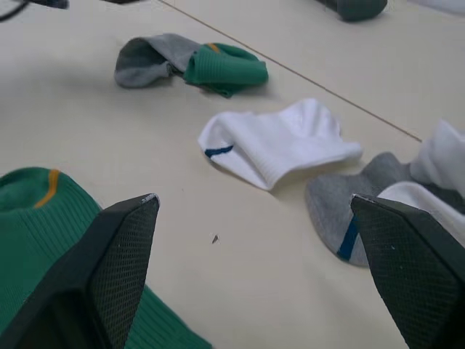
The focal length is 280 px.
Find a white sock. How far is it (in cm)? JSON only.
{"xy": [262, 147], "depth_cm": 25.5}
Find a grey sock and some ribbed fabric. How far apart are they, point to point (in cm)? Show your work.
Grey sock: pixel (147, 59), depth ~ 35.5 cm
Ribbed fabric: pixel (223, 68), depth ~ 31.7 cm
Difference across the image ~ 10.0 cm
Depth difference = 35.5 - 31.7 = 3.8 cm
Total distance = sqrt(difference across the image**2 + depth difference**2) = sqrt(10.0**2 + 3.8**2) = 10.7 cm
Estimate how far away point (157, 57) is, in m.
0.358
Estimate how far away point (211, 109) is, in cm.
30.9
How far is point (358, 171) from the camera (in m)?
0.248
